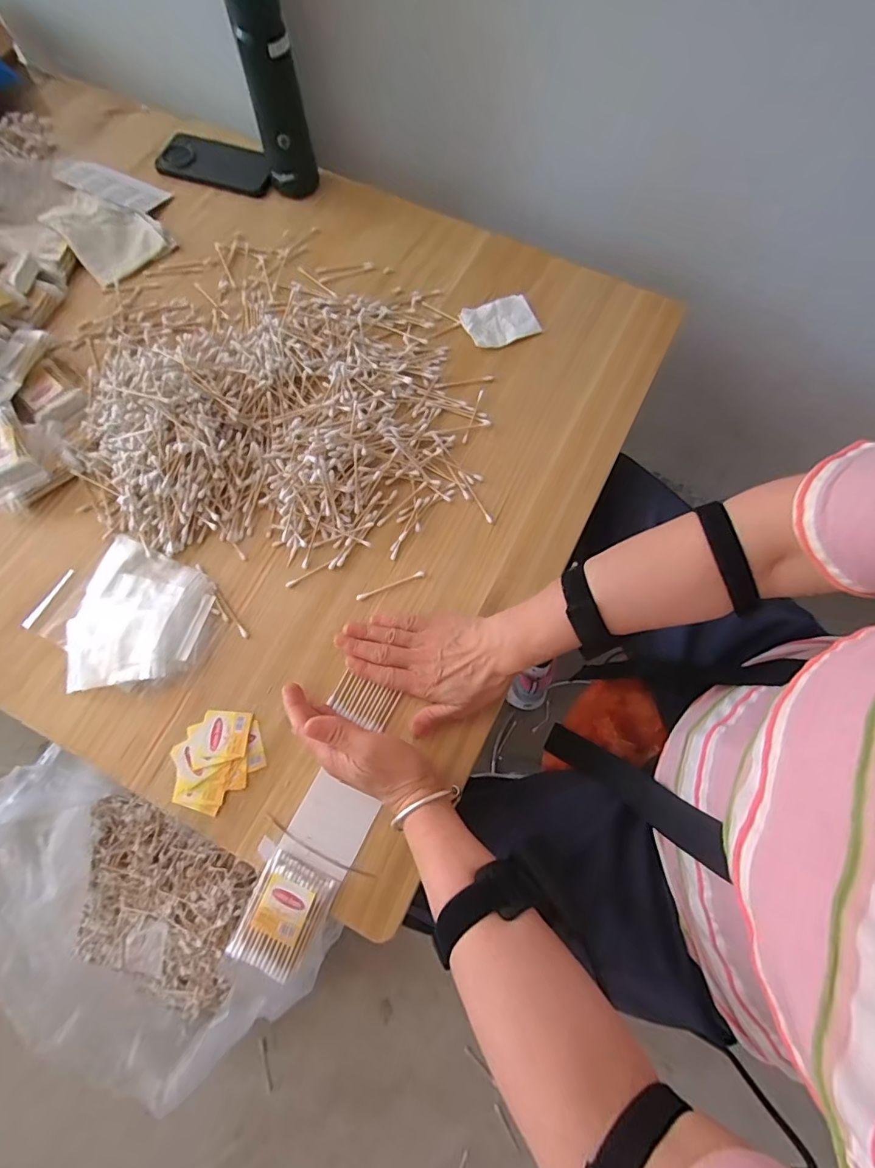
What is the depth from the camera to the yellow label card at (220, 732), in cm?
43.9
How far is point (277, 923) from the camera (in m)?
0.388
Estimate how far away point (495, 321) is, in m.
0.572
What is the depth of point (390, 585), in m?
0.480
